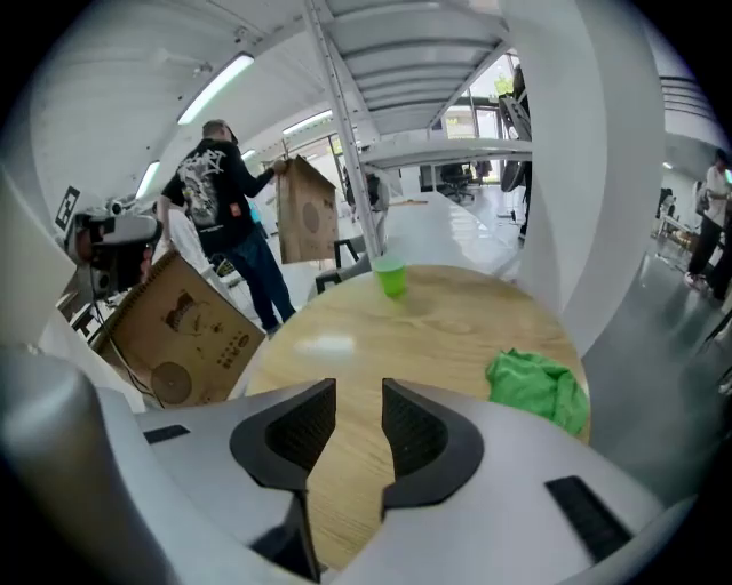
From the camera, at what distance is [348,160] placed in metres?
0.38

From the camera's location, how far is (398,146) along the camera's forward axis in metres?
0.36

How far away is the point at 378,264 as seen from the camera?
0.40 m

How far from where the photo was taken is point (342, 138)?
1.127 ft

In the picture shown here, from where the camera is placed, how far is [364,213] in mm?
457

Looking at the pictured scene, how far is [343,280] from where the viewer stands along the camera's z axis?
78.2cm

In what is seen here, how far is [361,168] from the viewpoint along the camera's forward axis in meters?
0.39

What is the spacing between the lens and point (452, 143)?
0.33m
